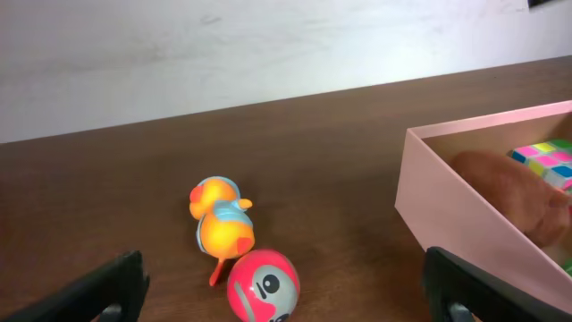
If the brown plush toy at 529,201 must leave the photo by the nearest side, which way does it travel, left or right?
right

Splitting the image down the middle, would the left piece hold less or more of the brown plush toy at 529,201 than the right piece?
less

